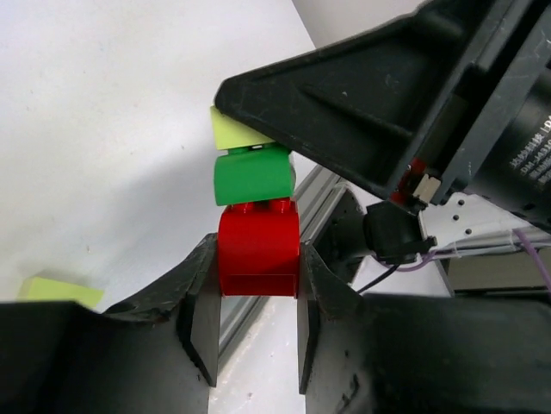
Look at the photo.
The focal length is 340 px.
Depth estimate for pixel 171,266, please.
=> 0.331 m
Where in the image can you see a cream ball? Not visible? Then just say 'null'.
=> null
